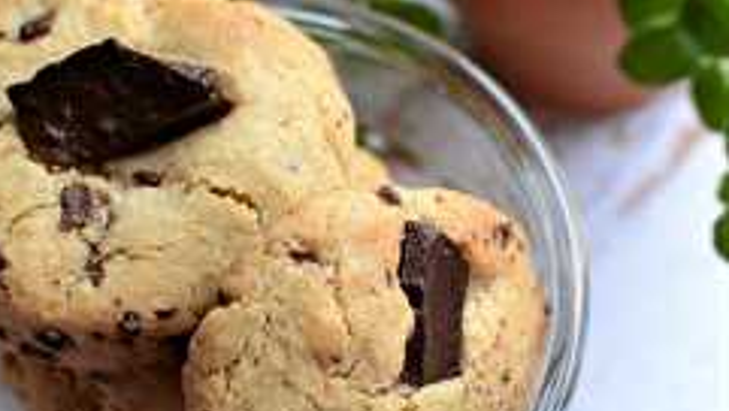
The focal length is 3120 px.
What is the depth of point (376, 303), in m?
0.37
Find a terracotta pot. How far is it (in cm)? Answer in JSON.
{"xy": [552, 40], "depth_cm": 47.4}
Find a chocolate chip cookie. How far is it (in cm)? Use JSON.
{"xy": [104, 149], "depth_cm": 37.6}
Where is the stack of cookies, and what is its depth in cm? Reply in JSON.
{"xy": [201, 291], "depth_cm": 37.0}
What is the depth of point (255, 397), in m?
0.37
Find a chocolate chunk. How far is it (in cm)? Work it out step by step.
Position in the image: (113, 104)
Endpoints: (16, 119), (219, 92)
Size in the image = √((219 - 16)² + (119 - 92)²) = 205 px
Real size ≈ 2.5 cm
Depth = focal length × real size / size in the image = 3120 × 2.5 / 205 = 38.0 cm
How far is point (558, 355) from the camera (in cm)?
40.2
